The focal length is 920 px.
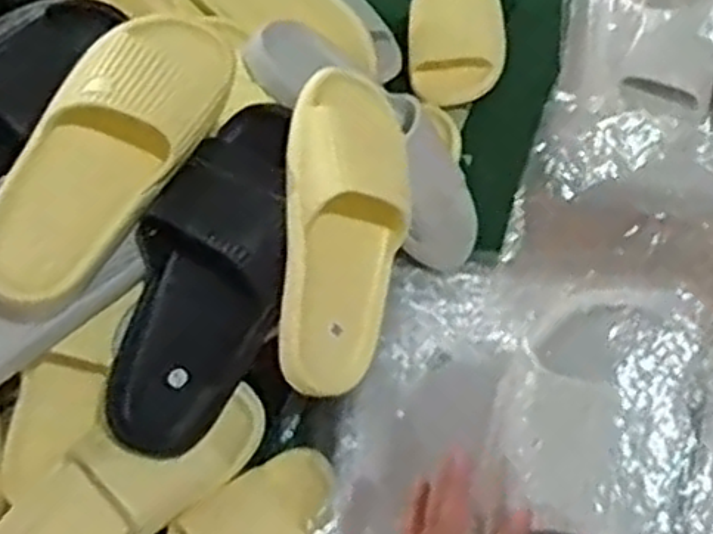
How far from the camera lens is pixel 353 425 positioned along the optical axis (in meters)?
0.760

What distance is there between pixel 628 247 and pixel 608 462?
14.43 inches

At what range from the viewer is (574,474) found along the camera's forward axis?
517 mm

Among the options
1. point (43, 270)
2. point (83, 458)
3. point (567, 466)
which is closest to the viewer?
point (567, 466)

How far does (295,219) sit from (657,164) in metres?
0.361

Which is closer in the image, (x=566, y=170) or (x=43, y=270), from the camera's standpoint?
(x=566, y=170)

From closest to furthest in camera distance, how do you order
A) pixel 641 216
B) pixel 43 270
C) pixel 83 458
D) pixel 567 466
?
pixel 567 466
pixel 43 270
pixel 83 458
pixel 641 216

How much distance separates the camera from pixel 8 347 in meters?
0.723

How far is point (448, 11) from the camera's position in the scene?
36.82 inches

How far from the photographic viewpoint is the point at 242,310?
0.717 meters

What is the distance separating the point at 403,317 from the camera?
0.791m

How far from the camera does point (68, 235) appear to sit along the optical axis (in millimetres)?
682

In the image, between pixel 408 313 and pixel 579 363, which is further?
pixel 408 313

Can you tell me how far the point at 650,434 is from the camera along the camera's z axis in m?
0.512

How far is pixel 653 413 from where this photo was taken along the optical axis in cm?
51.5

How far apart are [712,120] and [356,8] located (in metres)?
0.379

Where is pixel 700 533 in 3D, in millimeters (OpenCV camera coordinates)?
(190, 147, 496)

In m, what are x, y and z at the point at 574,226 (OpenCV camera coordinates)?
(0.208, -0.038, 0.849)

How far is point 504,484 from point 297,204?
10.48 inches

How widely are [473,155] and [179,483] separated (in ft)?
1.341

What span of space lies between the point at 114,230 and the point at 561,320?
13.13 inches

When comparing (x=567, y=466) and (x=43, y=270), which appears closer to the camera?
(x=567, y=466)

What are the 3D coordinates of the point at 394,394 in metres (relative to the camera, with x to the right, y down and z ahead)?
(0.034, 0.105, 0.775)
